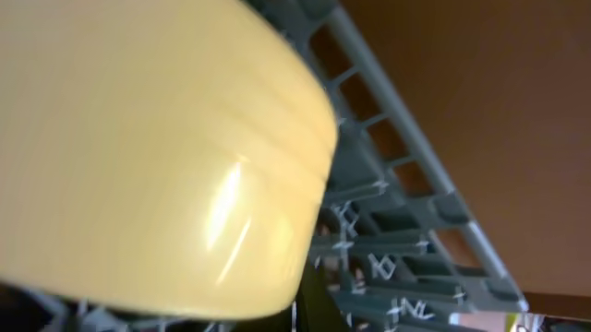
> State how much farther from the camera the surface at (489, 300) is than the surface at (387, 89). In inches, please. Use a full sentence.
The depth of the surface at (489, 300) exceeds that of the surface at (387, 89) by 2.1 inches.
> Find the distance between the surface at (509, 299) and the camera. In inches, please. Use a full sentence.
From where the picture was taken, the surface at (509, 299) is about 10.0 inches away.
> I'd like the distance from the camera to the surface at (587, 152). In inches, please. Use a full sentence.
The picture puts the surface at (587, 152) at a depth of 10.0 inches.
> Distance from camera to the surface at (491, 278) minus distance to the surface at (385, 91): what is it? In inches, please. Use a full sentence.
Along the optical axis, the surface at (491, 278) is offset behind the surface at (385, 91) by 1.7 inches.
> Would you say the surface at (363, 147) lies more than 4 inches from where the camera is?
yes
